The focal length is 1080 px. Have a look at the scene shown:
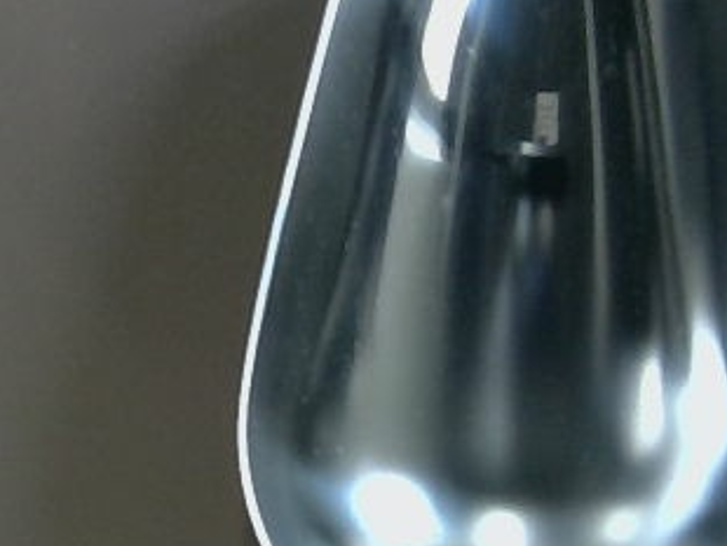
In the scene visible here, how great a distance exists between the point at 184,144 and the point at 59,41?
0.03m

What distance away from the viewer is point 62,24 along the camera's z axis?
0.21 meters

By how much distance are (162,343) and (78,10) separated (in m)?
0.07

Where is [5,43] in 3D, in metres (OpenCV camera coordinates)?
(-0.069, -0.045, 0.207)

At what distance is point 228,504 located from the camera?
0.22 meters

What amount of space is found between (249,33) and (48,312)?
0.07 m

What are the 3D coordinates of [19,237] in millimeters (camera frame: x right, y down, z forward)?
(-68, -7, 211)

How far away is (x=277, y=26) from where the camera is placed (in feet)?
0.68

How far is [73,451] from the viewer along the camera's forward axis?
0.704 ft

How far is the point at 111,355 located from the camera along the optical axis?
21.3 cm

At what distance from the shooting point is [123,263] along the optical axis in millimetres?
211

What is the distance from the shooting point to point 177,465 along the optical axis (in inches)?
8.47

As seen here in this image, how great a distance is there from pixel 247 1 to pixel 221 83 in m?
0.02

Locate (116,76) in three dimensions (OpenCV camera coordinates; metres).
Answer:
(-0.048, -0.038, 0.208)

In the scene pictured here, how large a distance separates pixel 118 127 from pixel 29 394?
5.7 cm

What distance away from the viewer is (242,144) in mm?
210

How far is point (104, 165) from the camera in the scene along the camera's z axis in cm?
21.0
